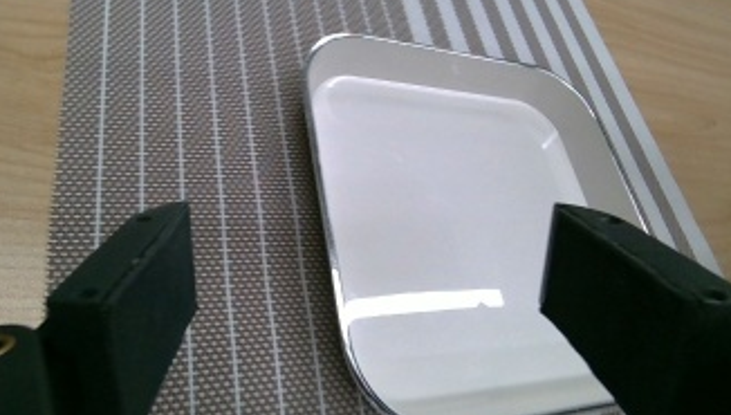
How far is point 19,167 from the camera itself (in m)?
0.139

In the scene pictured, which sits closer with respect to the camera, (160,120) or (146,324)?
(146,324)

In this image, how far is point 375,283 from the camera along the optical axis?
17.3cm

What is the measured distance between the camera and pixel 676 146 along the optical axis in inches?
11.83

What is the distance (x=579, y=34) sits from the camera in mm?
313

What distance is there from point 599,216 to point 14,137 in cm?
16.1

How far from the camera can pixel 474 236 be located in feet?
0.664

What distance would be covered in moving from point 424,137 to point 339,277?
80mm

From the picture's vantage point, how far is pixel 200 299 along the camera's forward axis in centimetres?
14.5

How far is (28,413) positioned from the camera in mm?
48

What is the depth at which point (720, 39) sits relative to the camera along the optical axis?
402 mm

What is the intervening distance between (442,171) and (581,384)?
0.099 m

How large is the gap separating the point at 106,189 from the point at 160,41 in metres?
0.066

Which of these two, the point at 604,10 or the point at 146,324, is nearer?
the point at 146,324

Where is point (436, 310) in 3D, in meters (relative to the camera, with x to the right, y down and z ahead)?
(0.025, 0.037, 0.179)

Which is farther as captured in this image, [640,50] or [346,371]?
[640,50]

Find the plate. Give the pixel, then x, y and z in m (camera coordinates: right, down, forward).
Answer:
(447,261), at (0.031, 0.021, 0.191)

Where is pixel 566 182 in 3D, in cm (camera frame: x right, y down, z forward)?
(9.6, -1.2, 24.2)

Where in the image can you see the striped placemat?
(189, 137)
